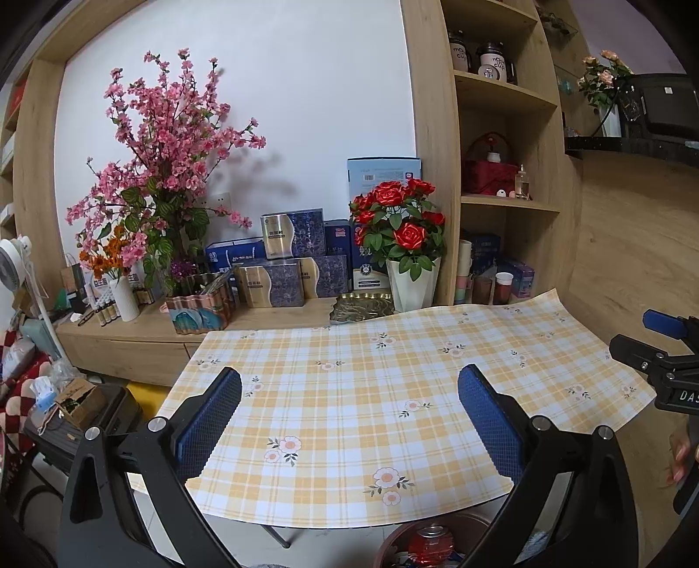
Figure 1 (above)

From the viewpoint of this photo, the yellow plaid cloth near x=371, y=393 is five hundred seventeen millimetres away.
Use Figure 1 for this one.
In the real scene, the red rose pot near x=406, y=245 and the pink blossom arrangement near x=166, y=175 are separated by eight hundred forty-four millimetres, point to point.
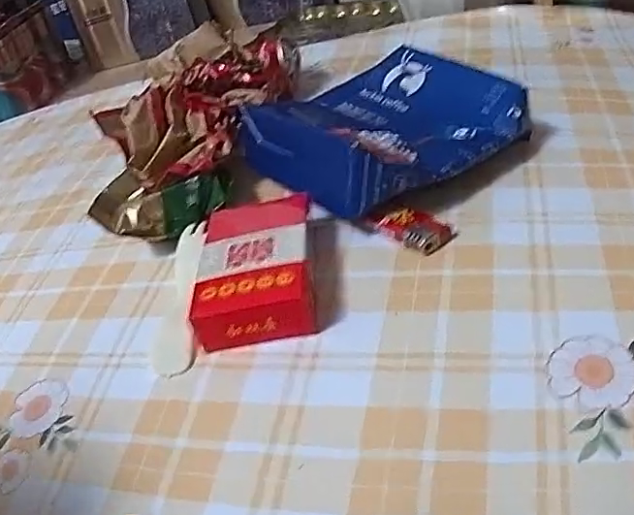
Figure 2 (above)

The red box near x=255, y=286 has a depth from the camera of two hundred seventy-four millimetres.
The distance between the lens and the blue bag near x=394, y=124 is three hundred seventy-eight millimetres.
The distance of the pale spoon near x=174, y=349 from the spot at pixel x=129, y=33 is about seven hundred forty-six millimetres.
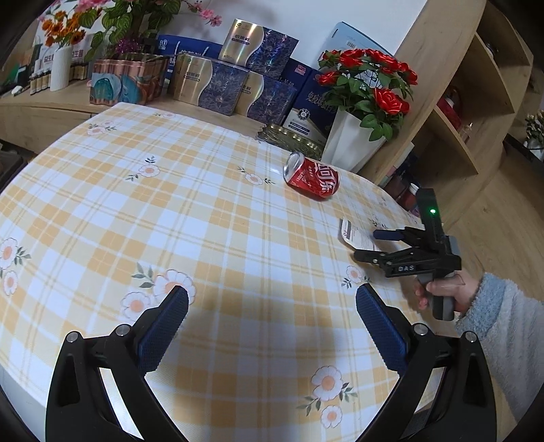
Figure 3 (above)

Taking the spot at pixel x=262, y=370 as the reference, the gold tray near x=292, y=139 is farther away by five hundred eighteen millimetres.
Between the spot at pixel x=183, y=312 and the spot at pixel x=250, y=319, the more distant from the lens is the spot at pixel x=250, y=319.
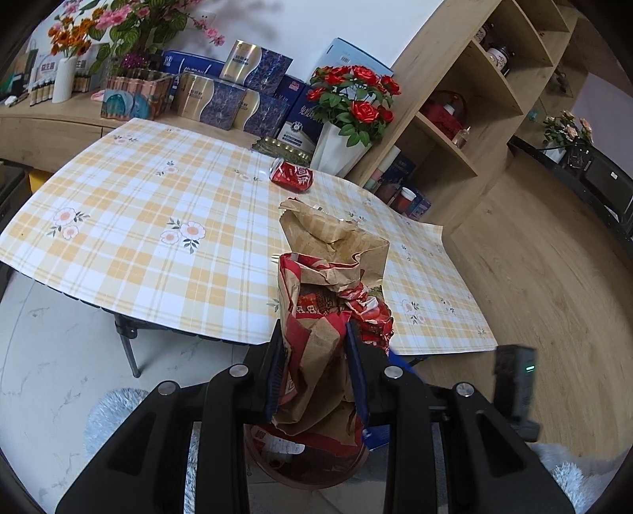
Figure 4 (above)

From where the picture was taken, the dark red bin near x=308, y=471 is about three hundred ninety-eight millimetres away.
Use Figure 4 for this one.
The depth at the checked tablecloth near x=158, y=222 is two hundred ninety-six millimetres.
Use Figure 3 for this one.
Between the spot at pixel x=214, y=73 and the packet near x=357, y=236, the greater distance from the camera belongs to the spot at pixel x=214, y=73.
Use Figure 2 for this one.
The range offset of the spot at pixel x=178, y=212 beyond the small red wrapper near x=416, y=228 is fifty millimetres.
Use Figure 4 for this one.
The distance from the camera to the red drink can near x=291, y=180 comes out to five hundred forty-one millimetres.
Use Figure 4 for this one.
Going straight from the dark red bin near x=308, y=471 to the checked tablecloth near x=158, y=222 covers five hundred seventy-seven millimetres.
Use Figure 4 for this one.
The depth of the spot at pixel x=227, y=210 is three hundred ninety-five millimetres.
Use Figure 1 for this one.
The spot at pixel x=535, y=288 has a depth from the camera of eight hundred sixty-five millimetres.
